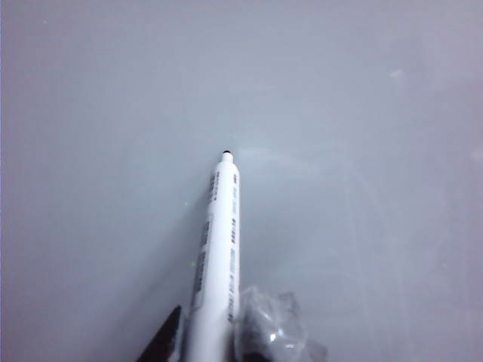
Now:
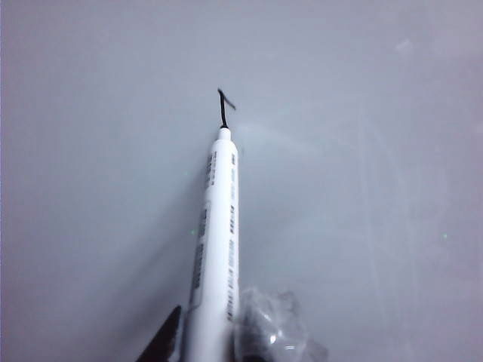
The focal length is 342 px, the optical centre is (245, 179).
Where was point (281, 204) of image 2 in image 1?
[279, 230]
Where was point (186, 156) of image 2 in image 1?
[190, 186]
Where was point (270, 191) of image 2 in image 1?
[268, 218]
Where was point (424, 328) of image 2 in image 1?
out of view
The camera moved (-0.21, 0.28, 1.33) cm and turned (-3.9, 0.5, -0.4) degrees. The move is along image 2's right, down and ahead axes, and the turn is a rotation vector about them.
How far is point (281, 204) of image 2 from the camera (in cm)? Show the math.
Same point in image 1: (279, 230)
Lens distortion: small
With the camera's turn undone = (279, 230) rotated by (3.9, -0.5, 0.4) degrees = (275, 207)
Disparity in x = 275 - 281 = -6 px, too small to triangulate
Estimated depth ≈ 19.0 cm
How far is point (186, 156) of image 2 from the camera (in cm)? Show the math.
Same point in image 1: (190, 186)
Lens distortion: small
With the camera's turn undone = (190, 186) rotated by (3.9, -0.5, 0.4) degrees = (187, 162)
Disparity in y = 162 - 156 = 6 px, too small to triangulate
Estimated depth ≈ 19.7 cm
